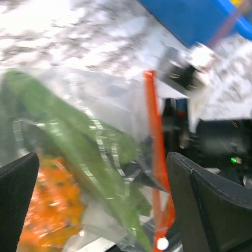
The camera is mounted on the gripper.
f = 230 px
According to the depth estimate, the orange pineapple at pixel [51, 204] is 0.224 m from the camera.
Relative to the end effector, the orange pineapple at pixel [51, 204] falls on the left.
